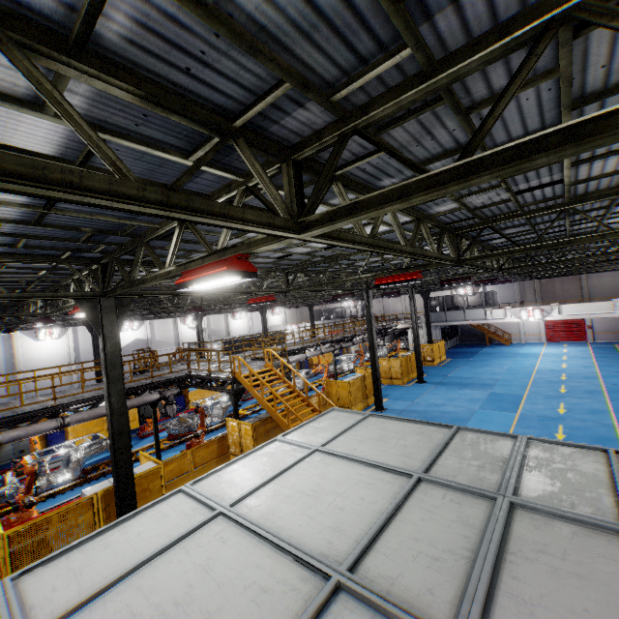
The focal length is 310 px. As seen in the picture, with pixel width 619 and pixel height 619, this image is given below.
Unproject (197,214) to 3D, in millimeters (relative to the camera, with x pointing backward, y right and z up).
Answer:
(-2941, -1062, 905)

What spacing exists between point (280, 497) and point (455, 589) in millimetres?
2317

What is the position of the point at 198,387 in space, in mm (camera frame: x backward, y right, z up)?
(-17125, -6128, -4308)

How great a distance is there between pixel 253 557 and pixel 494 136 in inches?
239

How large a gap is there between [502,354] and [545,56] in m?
37.7

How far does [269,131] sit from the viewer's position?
12.0 ft

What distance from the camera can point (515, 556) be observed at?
9.69 feet

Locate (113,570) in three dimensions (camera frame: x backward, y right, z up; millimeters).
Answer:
(-3303, -2090, -2782)

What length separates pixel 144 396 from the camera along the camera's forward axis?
15297mm

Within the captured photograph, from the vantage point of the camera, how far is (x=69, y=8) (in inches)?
80.7

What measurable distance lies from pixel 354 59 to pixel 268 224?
1757 mm

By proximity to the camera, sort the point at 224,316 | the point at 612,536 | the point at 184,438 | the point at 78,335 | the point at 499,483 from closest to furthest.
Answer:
the point at 612,536, the point at 499,483, the point at 184,438, the point at 78,335, the point at 224,316

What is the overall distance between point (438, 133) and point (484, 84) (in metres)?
0.88

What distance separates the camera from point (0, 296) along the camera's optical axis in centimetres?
732

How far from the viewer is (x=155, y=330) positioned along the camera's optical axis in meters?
39.5

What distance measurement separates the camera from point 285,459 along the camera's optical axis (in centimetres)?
539

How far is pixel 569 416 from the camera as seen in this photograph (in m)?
16.5

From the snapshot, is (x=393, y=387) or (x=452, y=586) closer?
(x=452, y=586)

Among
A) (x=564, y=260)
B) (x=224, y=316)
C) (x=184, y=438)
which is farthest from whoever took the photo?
(x=224, y=316)

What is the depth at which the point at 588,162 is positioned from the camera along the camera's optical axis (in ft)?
18.5

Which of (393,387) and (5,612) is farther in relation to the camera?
(393,387)

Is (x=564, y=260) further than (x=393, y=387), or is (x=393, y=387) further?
(x=393, y=387)

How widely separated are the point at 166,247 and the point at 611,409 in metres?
23.1
